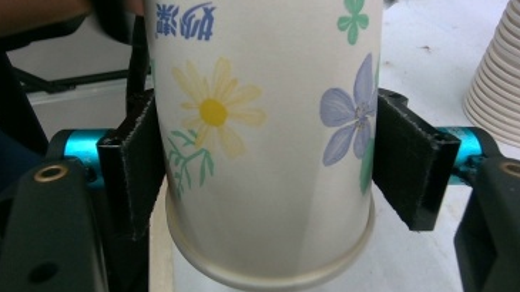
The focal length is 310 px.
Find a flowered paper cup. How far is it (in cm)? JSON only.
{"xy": [265, 22], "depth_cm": 6.5}
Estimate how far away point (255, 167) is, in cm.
7.5
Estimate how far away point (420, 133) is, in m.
0.077
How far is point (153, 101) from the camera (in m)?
0.097
